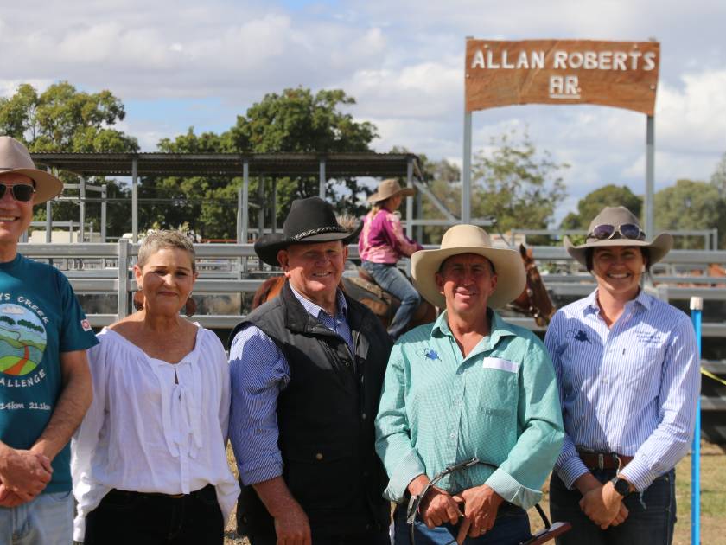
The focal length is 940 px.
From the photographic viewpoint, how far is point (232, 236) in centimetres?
2901

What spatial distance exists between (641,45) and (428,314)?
3868 millimetres

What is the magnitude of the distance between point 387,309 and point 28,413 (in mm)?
6020

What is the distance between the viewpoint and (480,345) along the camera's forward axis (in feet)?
11.0

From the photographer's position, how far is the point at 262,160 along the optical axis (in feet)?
52.6

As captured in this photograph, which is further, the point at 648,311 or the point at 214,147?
the point at 214,147

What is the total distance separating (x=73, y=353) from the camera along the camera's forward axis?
3.02 meters

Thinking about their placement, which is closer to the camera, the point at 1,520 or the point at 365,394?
the point at 1,520

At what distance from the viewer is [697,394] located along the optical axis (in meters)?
3.66

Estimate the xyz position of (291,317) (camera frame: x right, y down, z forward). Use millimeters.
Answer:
(-267, 167, 3500)

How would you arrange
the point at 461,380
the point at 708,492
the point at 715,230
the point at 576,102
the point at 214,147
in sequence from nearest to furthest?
the point at 461,380 < the point at 708,492 < the point at 576,102 < the point at 715,230 < the point at 214,147

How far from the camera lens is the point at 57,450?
286 cm

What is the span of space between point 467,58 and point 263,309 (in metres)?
7.06

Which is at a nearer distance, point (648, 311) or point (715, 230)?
point (648, 311)

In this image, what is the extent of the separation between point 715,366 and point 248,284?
14.2 ft

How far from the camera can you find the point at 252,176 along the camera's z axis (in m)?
18.8

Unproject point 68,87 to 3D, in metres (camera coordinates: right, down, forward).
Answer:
(-9.45, -5.93, 29.74)

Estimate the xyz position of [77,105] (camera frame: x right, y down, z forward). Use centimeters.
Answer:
(-913, -535, 2961)

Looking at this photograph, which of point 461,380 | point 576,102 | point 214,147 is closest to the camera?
point 461,380

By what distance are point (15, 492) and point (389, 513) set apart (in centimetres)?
143

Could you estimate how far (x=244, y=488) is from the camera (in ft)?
11.6

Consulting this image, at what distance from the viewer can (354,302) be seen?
12.3ft

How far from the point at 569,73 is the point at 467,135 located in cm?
125
